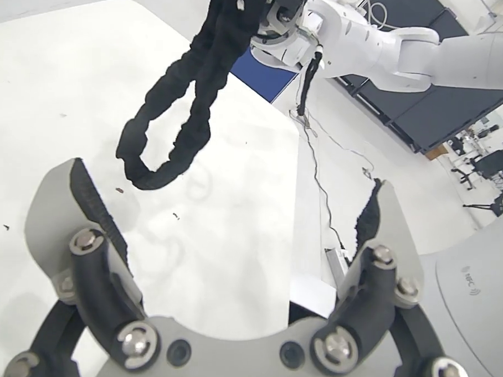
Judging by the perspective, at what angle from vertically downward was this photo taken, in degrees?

53

